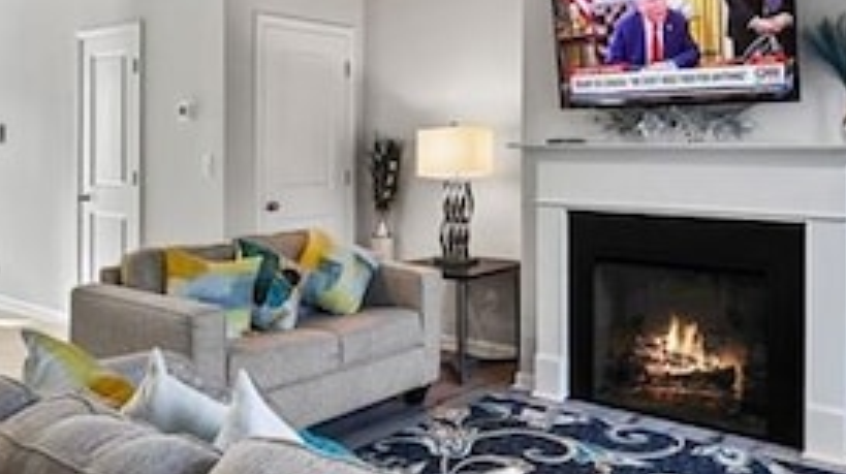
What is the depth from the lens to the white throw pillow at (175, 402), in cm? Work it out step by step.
Opposite edges: (137, 379), (227, 421)
True size parallel to the image plane ~ 20.1 cm
Apparent size = sqrt((227 - 137)**2 + (421 - 379)**2) = 99 px
Focal length ~ 880 px
Distance from the camera = focal length * true size / apparent size = 880 * 20.1 / 99 = 178.7 cm
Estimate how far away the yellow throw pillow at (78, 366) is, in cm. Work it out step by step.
Opposite edges: (23, 343), (136, 389)
True size parallel to the image plane ~ 29.7 cm
Apparent size = sqrt((136 - 23)**2 + (389 - 343)**2) = 122 px
Distance from the camera = focal length * true size / apparent size = 880 * 29.7 / 122 = 214.2 cm
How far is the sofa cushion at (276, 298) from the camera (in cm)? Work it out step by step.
Opposite edges: (273, 265), (273, 332)
True size parallel to the image plane ~ 29.2 cm
Apparent size = 332 - 265 = 67 px
Distance from the camera = focal length * true size / apparent size = 880 * 29.2 / 67 = 383.5 cm
